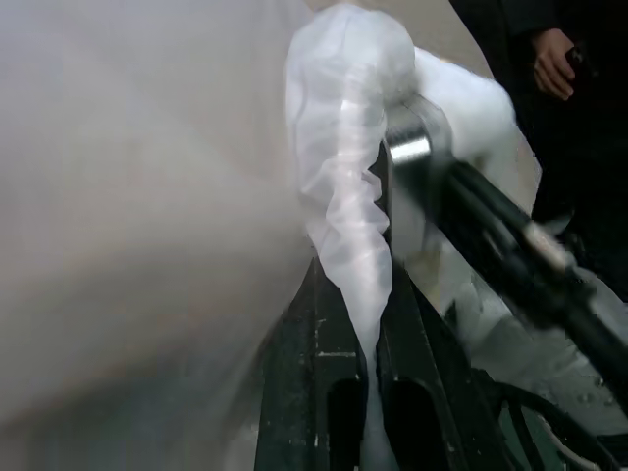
For this image, is the camera closer to pixel <553, 387> or not, when compared with pixel <343, 337>? True or false? False.
How far is pixel <531, 258> away from the drawstring bag at <338, 186>? Use a full sentence. The vector from pixel <531, 258> to the drawstring bag at <338, 186> has a length of 4 cm.
how far is it pixel <406, 248> to pixel <402, 165>
Use a full sentence. The vector from pixel <406, 248> to pixel <402, 165> has a length of 2 cm.
Report the depth value at the drawstring bag at <338, 186>. Use a full sentence. Measured from the camera, the drawstring bag at <338, 186> is 8 cm away.
Tell me the distance from the viewpoint to pixel <406, 248>. Use a full sentence. In camera coordinates, pixel <406, 248> has a depth of 9 cm.
What distance is pixel <358, 348> from the camera at? Use a full sentence. The z-distance from the camera to pixel <358, 348> is 6 cm.
